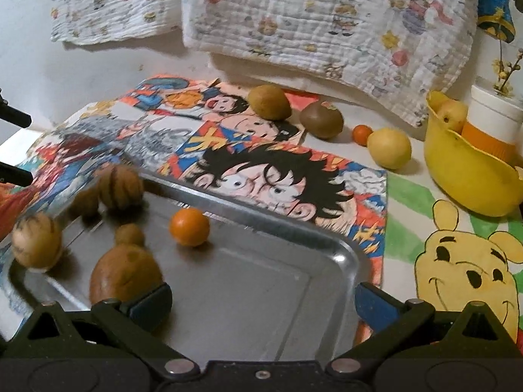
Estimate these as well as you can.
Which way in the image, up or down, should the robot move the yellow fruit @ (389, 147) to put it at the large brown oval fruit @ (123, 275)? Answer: down
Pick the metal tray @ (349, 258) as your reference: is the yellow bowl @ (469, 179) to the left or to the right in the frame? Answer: right
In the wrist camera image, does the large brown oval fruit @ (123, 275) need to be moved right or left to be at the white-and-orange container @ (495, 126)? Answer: right
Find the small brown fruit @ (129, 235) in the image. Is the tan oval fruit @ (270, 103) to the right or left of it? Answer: right
